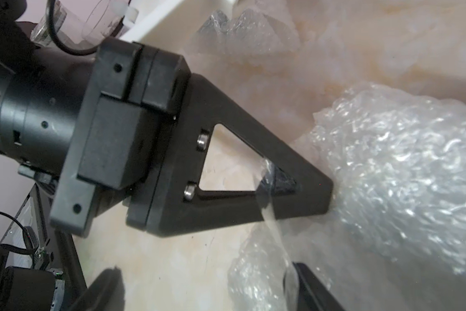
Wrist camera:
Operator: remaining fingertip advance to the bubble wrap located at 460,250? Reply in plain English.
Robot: Looks like 0.2 inches.
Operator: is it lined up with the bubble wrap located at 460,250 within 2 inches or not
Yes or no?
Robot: No.
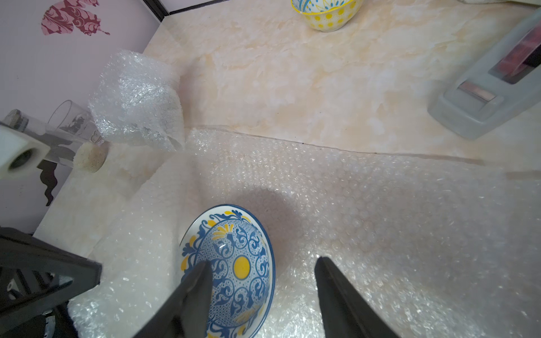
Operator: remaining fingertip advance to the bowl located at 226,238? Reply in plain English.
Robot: Looks like 4.3 inches.
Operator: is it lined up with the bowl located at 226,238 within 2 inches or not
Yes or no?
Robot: No.
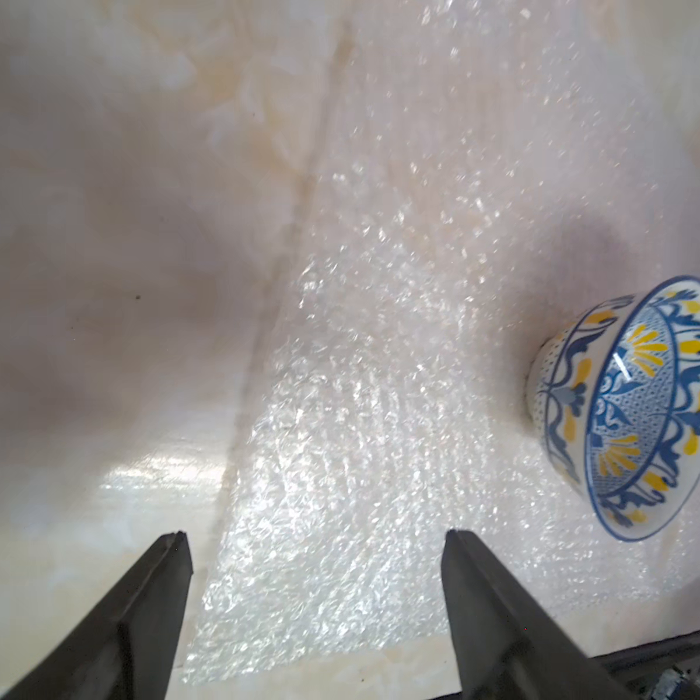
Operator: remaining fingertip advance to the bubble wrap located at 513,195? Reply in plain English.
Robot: Looks like 5.3 inches.
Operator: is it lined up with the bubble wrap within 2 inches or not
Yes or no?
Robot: No.
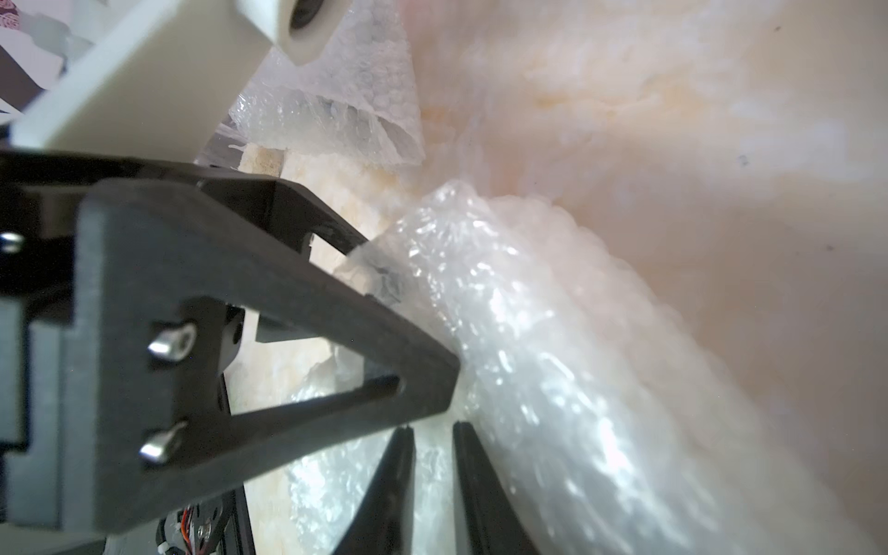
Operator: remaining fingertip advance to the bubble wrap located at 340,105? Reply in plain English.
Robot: Looks like 6.2 inches.
